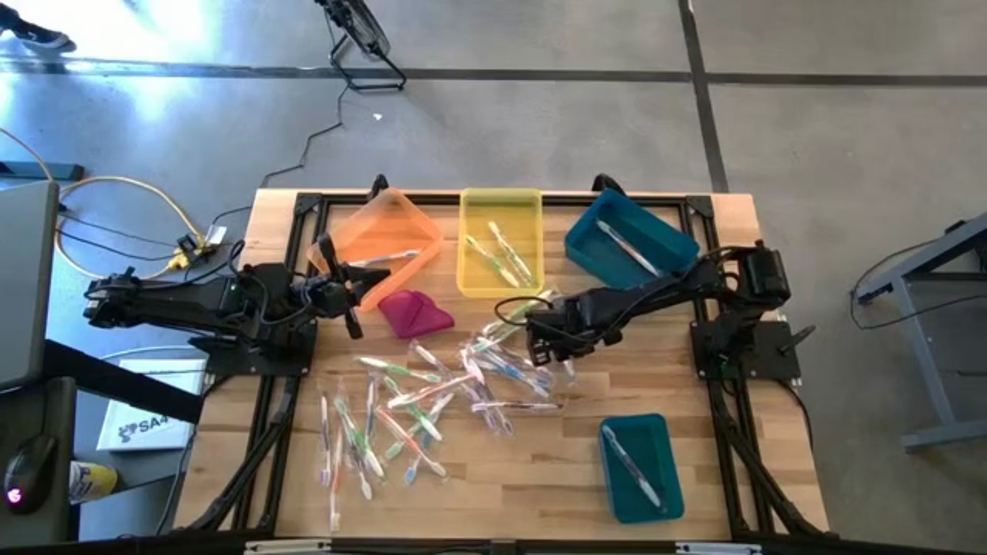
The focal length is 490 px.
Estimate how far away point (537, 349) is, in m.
0.948
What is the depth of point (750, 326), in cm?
83.9
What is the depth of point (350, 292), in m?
0.835
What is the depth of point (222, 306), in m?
0.765
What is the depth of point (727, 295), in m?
0.686
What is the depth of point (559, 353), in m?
0.962
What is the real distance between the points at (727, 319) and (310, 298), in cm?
73.0
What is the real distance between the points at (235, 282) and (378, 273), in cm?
22.3
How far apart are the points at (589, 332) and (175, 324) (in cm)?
73.1
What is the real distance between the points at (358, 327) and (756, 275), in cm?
62.1
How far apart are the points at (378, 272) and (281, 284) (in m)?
0.171
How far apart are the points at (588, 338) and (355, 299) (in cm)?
39.4
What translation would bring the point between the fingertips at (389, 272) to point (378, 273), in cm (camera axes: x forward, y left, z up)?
-1.6, 1.5, -0.3
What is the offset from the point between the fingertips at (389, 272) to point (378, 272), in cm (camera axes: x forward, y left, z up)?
-1.6, 1.5, 0.0
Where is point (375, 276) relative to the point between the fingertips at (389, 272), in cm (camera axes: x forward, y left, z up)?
-1.8, 2.0, -0.8
